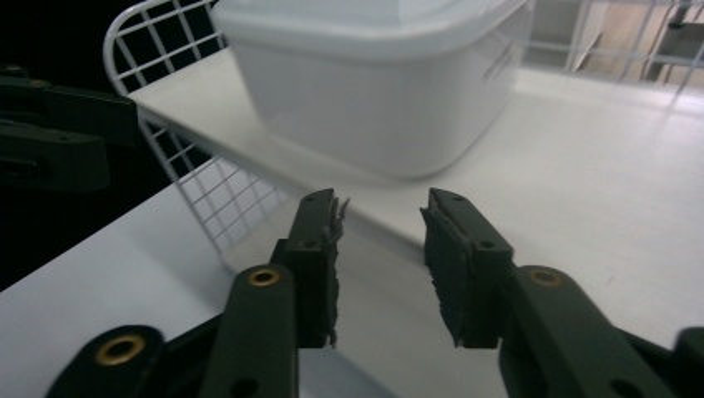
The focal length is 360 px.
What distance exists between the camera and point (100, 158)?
14.4cm

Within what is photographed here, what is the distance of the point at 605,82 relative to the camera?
192 millimetres

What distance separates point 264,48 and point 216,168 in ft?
1.348

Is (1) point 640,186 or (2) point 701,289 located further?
(1) point 640,186

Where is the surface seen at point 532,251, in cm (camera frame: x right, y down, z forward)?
(6.2, 1.8, 12.3)

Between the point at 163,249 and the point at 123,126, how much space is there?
0.289 m

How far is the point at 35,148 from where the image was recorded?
0.429 ft

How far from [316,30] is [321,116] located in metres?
0.038

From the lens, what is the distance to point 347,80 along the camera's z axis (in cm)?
13.3

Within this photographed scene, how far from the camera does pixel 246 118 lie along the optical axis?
216 millimetres

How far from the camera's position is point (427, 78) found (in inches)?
4.77

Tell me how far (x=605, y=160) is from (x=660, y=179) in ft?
0.065

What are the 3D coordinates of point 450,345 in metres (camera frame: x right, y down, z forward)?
(0.079, 0.117, 0.285)

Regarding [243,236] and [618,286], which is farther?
[243,236]

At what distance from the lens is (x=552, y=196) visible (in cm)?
14.0

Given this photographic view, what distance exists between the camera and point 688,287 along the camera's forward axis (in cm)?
11.0

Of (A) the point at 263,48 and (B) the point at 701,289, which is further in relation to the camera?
(A) the point at 263,48

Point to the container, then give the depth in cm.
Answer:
(374, 82), 12.6 cm
